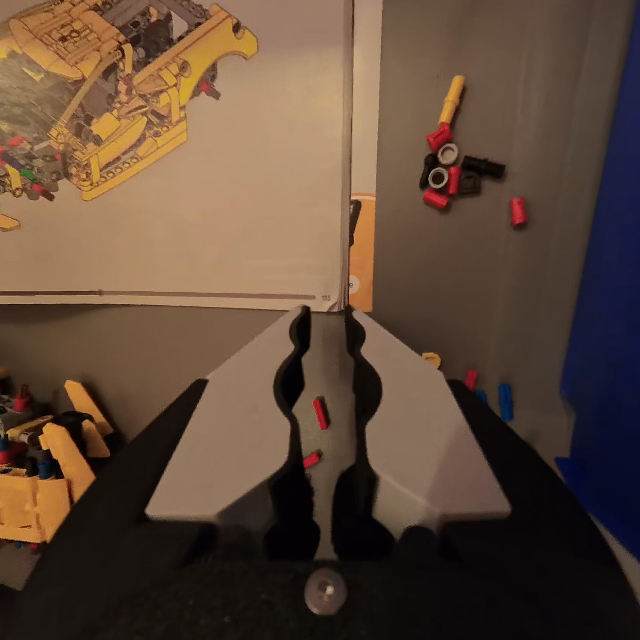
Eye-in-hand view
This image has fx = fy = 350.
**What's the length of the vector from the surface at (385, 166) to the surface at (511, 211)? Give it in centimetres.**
It comes to 5.4 centimetres.

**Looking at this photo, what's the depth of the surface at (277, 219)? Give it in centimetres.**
Its depth is about 16.9 centimetres.

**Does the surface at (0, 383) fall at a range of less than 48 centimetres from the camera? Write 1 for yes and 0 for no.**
1

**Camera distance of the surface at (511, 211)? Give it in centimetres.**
Roughly 13.9 centimetres.

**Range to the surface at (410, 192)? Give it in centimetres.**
The depth is 15.2 centimetres.

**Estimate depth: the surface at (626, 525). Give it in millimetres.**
The camera is 75 millimetres from the surface at (626, 525).

